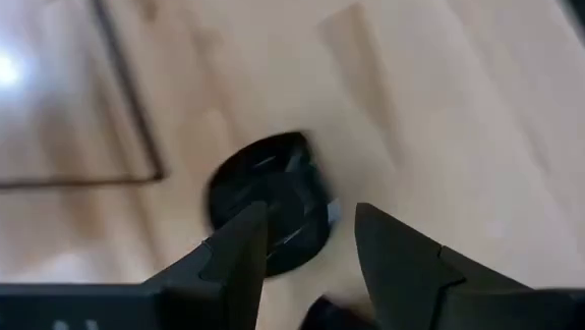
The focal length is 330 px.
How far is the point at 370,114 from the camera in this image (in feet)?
0.747

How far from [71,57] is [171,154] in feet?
0.464

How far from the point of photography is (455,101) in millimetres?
214

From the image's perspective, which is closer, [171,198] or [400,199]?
[400,199]

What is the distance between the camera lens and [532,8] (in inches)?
8.01

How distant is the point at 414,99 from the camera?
22.0 cm

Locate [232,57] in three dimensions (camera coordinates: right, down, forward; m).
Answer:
(-0.047, -0.084, 0.255)

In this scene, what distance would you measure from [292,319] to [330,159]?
0.392 feet

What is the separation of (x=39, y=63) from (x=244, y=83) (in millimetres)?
216

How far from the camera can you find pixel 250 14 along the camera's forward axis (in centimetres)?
25.2

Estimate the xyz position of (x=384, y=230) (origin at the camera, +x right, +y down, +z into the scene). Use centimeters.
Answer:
(2.3, 1.7, 8.5)

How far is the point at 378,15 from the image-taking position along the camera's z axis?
227 millimetres

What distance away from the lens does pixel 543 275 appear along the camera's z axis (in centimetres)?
20.0

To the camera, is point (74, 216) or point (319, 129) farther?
point (74, 216)

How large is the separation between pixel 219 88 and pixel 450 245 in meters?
0.200

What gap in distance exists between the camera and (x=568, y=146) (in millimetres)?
198

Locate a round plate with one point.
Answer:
(274, 211)

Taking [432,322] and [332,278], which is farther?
[332,278]
